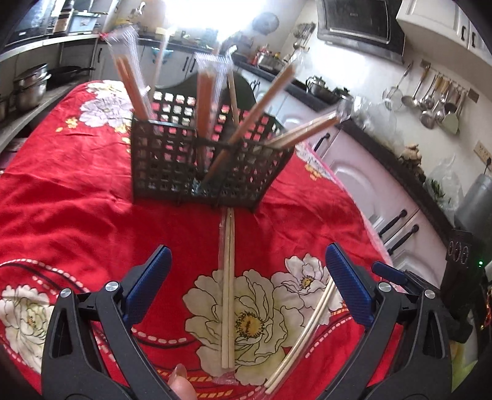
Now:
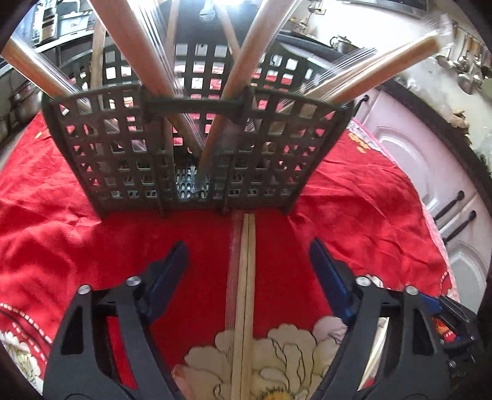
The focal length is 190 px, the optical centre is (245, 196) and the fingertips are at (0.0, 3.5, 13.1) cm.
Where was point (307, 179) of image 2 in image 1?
[265, 191]
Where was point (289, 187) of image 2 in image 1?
[255, 195]
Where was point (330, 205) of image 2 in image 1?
[281, 209]
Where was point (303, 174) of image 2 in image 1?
[263, 187]
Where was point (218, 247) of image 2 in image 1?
[212, 226]
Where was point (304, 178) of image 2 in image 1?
[263, 190]
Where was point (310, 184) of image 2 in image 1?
[269, 195]
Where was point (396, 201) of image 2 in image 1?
[336, 213]
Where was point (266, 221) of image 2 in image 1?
[240, 214]
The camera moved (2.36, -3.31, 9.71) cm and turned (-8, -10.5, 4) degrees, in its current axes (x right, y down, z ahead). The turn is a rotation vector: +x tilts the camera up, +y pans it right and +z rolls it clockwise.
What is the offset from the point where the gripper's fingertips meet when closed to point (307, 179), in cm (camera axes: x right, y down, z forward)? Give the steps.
Same point in image 1: (265, 191)
Lens distortion: too large to triangulate
Estimated depth ≈ 14.0 cm
Right of the camera = (x − centre x) × depth / focal length = (307 − 245) × 14.0 / 190 = 4.6 cm
Down from the camera = (y − centre y) × depth / focal length = (179 − 196) × 14.0 / 190 = -1.3 cm
Offset = (right, down, depth) − fingertips = (4.6, -1.3, 14.0) − (0.0, 3.5, 13.1) = (4.6, -4.8, 0.9) cm
If I closed now, would that point be between the fingertips? no
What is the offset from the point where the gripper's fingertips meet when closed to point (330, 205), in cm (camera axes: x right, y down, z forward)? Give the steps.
Same point in image 1: (281, 209)
Lens distortion: small
With the camera's turn undone = (281, 209) rotated by (8, 10.5, -4) degrees = (319, 178)
Disparity in y = 178 − 205 = -27 px
Pixels from centre = 178 − 196 = -18 px
Depth = (focal length × move down − pixels from centre × move ahead) / disparity = (190 × (-3.31) − (-18) × 9.71) / (-27) = (-628.9 − (-174.78)) / (-27) = -454.12 / (-27) = 16.8 cm
Right of the camera ≈ 8.1 cm
Down from the camera ≈ 0.9 cm
Offset = (right, down, depth) − fingertips = (8.1, 0.9, 16.8) − (0.0, 3.5, 13.1) = (8.1, -2.6, 3.7) cm
If I closed now, would that point be between the fingertips? no
